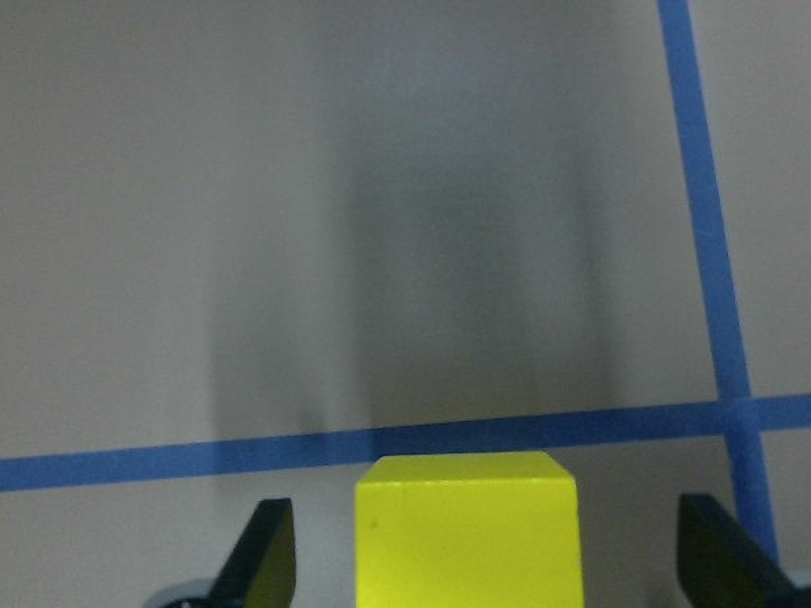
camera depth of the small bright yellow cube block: 141 millimetres.
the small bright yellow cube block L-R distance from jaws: Left: 7 millimetres.
